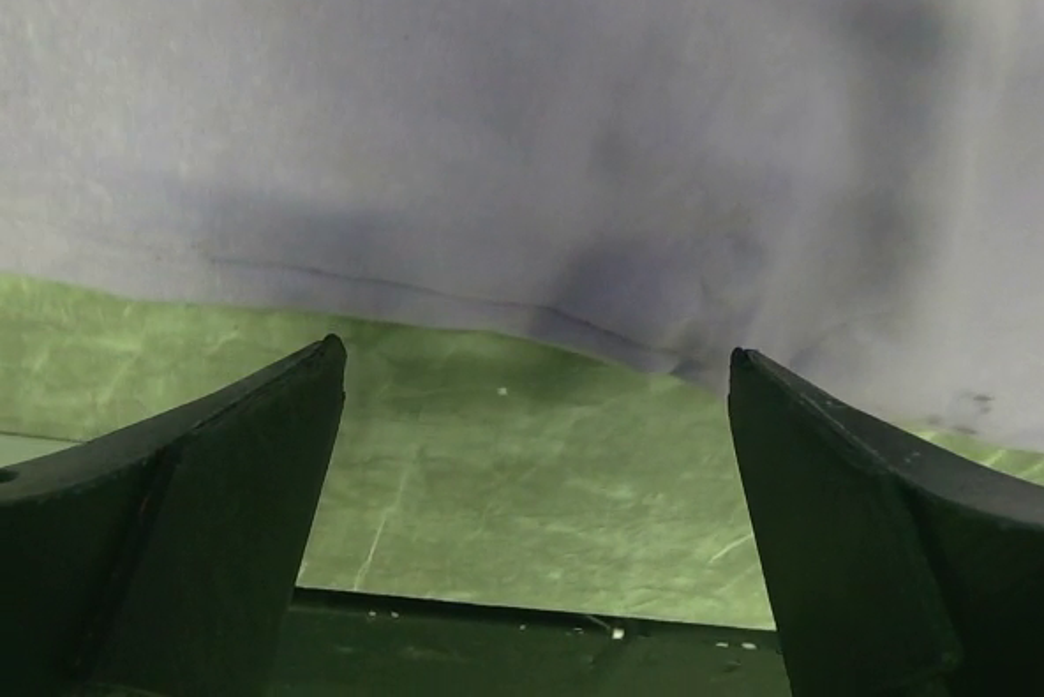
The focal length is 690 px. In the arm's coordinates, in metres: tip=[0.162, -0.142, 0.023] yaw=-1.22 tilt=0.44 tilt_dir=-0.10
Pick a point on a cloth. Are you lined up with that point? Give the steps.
Cloth: at (653, 110)
Spot straight below the gripper: (523, 320)
Offset right in the image ~ 0.028 m
Offset up in the image ~ 0.049 m
Image right, in the arm's axes = (cos(yaw), sin(yaw)) = (cos(-1.22), sin(-1.22)) = (0.344, -0.939)
Image up, in the arm's axes = (-sin(yaw), cos(yaw)) = (0.939, 0.344)
Move = offset right * image right + offset up * image up = 0.028 * (0.344, -0.939) + 0.049 * (0.939, 0.344) = (0.056, -0.009) m
Goal = tip + move = (0.162, -0.142) + (0.056, -0.009) = (0.218, -0.151) m
Distance to move = sqrt(0.056**2 + (-0.009)**2) = 0.057 m
Lined up (within 0.02 m)? 0.057 >= 0.02, so no
